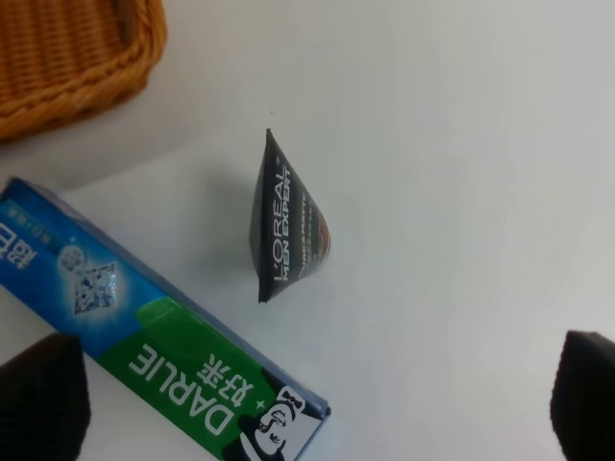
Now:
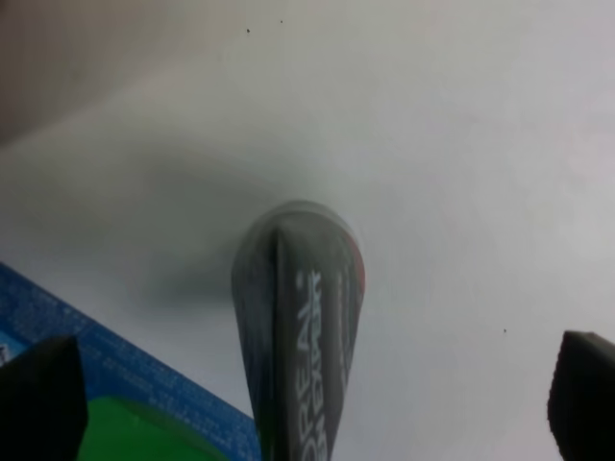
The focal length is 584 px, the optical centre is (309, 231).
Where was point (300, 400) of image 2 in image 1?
[275, 216]
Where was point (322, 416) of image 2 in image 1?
[287, 241]
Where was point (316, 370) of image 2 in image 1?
[285, 216]
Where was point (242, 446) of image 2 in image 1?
[247, 350]
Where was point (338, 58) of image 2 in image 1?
[320, 129]
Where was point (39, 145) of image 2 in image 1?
[146, 171]
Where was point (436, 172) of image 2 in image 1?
[376, 194]
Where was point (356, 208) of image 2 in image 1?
[328, 214]
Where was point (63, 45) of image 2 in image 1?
[168, 119]
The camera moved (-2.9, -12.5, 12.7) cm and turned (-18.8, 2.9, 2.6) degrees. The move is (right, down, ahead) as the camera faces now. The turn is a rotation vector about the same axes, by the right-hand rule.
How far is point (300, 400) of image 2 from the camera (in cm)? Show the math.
Match in image 1: (275, 216)
Lens distortion: small
Corrected for the turn = (275, 216) rotated by (18.8, -2.9, -2.6) degrees = (236, 17)
Disparity in y = 17 − 400 = -383 px
Pixels from centre = 17 − 231 = -214 px
Depth = (focal length × move down − pixels from centre × move ahead) ÷ disparity = (584 × (-12.5) − (-214) × 12.7) ÷ (-383) = (-7300 − (-2717.8)) ÷ (-383) = -4582.2 ÷ (-383) = 12.0 cm
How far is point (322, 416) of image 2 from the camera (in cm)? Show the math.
Match in image 1: (287, 241)
Lens distortion: small
Corrected for the turn = (287, 241) rotated by (18.8, -2.9, -2.6) degrees = (251, 45)
Disparity in y = 45 − 416 = -371 px
Pixels from centre = 45 − 231 = -186 px
Depth = (focal length × move down − pixels from centre × move ahead) ÷ disparity = (584 × (-12.5) − (-186) × 12.7) ÷ (-371) = (-7300 − (-2362.2)) ÷ (-371) = -4937.8 ÷ (-371) = 13.3 cm
